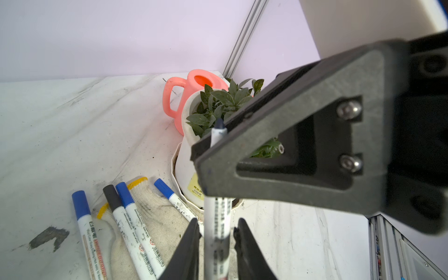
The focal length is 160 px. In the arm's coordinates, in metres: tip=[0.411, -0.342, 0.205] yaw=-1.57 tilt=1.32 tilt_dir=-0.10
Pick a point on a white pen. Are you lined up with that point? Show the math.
White pen: pixel (217, 205)
Spot straight below the gripper: (218, 229)
Error right in the image ≈ -0.012 m
Error up in the image ≈ -0.001 m
Image right, in the arm's axes = (cos(yaw), sin(yaw)) = (cos(-1.57), sin(-1.57)) = (0.001, -1.000)
Image up, in the arm's axes = (-sin(yaw), cos(yaw)) = (1.000, 0.001)
Move = error right * image right + error up * image up = -0.012 * (0.001, -1.000) + (-0.001) * (1.000, 0.001) = (-0.001, 0.012) m
Goal = tip + move = (0.411, -0.342) + (-0.001, 0.012) = (0.410, -0.330) m
Distance to move = sqrt((-0.001)^2 + 0.012^2) = 0.012 m
Lined up (within 0.02 m)? 0.012 < 0.02, so yes
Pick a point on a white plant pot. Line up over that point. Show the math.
White plant pot: pixel (182, 169)
Spot straight below the gripper: (218, 229)
Error right in the image ≈ -0.013 m
Error up in the image ≈ 0.116 m
Image right, in the arm's axes = (cos(yaw), sin(yaw)) = (cos(-1.57), sin(-1.57)) = (0.001, -1.000)
Image up, in the arm's axes = (-sin(yaw), cos(yaw)) = (1.000, 0.001)
Move = error right * image right + error up * image up = -0.013 * (0.001, -1.000) + 0.116 * (1.000, 0.001) = (0.116, 0.013) m
Goal = tip + move = (0.411, -0.342) + (0.116, 0.013) = (0.527, -0.329) m
Distance to move = sqrt(0.116^2 + 0.013^2) = 0.117 m
Lined up before moving (within 0.02 m)? 0.117 >= 0.02, so no
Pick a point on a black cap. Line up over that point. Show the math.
Black cap: pixel (112, 197)
Spot straight below the gripper: (218, 229)
Error right in the image ≈ -0.094 m
Error up in the image ≈ 0.074 m
Image right, in the arm's axes = (cos(yaw), sin(yaw)) = (cos(-1.57), sin(-1.57)) = (0.001, -1.000)
Image up, in the arm's axes = (-sin(yaw), cos(yaw)) = (1.000, 0.001)
Move = error right * image right + error up * image up = -0.094 * (0.001, -1.000) + 0.074 * (1.000, 0.001) = (0.074, 0.094) m
Goal = tip + move = (0.411, -0.342) + (0.074, 0.094) = (0.485, -0.248) m
Distance to move = sqrt(0.074^2 + 0.094^2) = 0.120 m
Lined up before moving (within 0.02 m)? 0.120 >= 0.02, so no
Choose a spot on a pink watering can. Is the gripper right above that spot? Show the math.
Pink watering can: pixel (199, 78)
Spot straight below the gripper: (218, 229)
Error right in the image ≈ -0.023 m
Error up in the image ≈ 0.285 m
Image right, in the arm's axes = (cos(yaw), sin(yaw)) = (cos(-1.57), sin(-1.57)) = (0.001, -1.000)
Image up, in the arm's axes = (-sin(yaw), cos(yaw)) = (1.000, 0.001)
Move = error right * image right + error up * image up = -0.023 * (0.001, -1.000) + 0.285 * (1.000, 0.001) = (0.285, 0.023) m
Goal = tip + move = (0.411, -0.342) + (0.285, 0.023) = (0.696, -0.319) m
Distance to move = sqrt(0.285^2 + 0.023^2) = 0.286 m
Lined up (within 0.02 m)? 0.286 >= 0.02, so no
